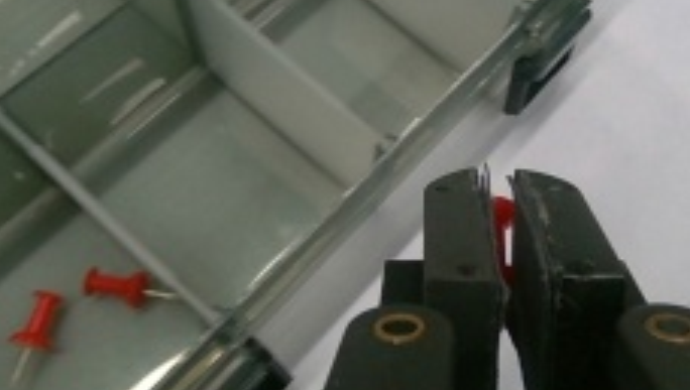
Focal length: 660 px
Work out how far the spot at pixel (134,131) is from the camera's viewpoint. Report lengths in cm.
Maybe 18.0 centimetres.
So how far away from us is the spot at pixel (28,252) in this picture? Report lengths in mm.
The camera is 169 millimetres from the spot at pixel (28,252).
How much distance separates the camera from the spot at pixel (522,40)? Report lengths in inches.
About 6.1 inches.
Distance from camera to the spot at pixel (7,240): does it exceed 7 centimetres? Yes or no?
Yes
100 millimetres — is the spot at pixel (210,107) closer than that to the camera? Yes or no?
No
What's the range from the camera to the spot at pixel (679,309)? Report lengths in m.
0.071 metres.
